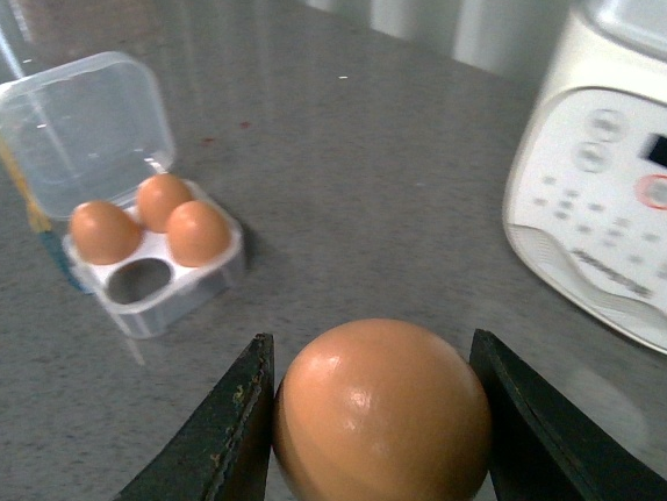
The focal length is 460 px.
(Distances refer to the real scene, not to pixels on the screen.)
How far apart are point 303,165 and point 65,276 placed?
21.9cm

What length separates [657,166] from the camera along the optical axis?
0.733 ft

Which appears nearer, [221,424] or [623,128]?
[221,424]

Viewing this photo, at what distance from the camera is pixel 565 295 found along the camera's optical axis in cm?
30.8

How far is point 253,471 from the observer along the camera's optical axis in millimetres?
83

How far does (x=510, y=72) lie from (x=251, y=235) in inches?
15.61

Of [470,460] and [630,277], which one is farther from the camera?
[630,277]

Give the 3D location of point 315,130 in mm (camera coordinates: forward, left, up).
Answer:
(477, 19, 124)

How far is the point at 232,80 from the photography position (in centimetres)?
56.5

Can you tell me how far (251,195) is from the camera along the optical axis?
0.402 metres

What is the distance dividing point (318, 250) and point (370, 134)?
6.75 inches

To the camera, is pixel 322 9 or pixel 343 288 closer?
pixel 343 288

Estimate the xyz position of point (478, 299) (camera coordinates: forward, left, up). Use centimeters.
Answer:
(31.6, -9.8, -3.3)

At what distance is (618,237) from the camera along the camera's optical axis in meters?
0.258

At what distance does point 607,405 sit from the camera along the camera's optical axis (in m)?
0.260

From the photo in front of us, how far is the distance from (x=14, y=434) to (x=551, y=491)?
292mm

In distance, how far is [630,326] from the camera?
0.916 ft
